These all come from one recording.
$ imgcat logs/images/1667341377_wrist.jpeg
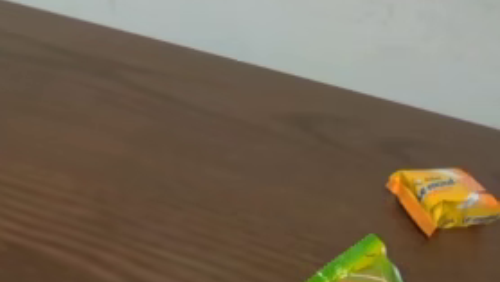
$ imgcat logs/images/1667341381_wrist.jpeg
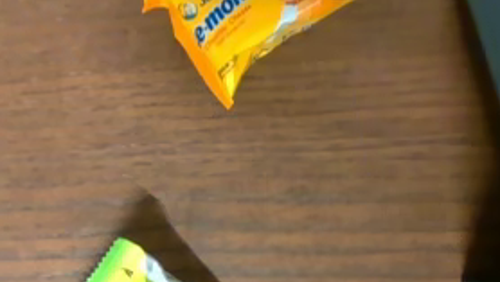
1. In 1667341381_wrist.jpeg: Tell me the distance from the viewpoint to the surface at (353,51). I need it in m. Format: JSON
{"result_m": 0.267}
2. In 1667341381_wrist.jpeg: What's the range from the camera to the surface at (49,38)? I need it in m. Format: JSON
{"result_m": 0.261}
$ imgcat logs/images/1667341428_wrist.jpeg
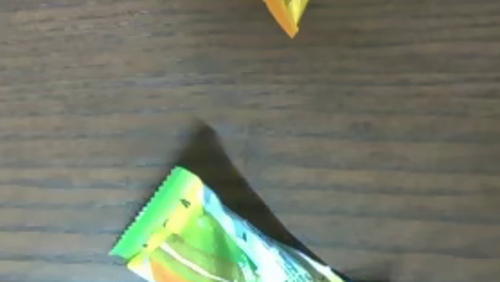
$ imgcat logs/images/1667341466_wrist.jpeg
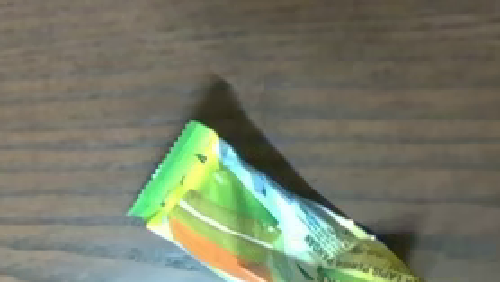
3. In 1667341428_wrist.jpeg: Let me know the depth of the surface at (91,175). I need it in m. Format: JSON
{"result_m": 0.249}
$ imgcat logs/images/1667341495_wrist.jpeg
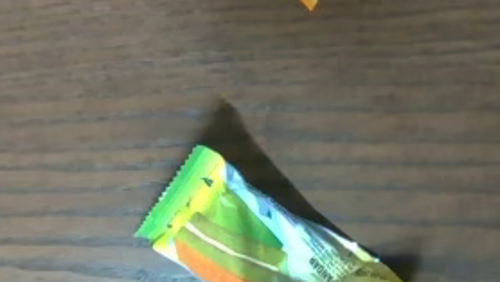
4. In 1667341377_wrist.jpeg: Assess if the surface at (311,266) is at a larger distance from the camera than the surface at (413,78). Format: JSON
{"result": false}
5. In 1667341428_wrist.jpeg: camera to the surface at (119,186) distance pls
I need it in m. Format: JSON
{"result_m": 0.249}
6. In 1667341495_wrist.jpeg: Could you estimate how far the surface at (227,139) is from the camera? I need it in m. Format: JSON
{"result_m": 0.246}
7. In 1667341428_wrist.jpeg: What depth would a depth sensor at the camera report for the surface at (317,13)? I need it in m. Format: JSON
{"result_m": 0.249}
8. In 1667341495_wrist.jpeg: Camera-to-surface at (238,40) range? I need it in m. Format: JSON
{"result_m": 0.246}
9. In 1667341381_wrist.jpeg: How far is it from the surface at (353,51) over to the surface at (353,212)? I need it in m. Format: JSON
{"result_m": 0.073}
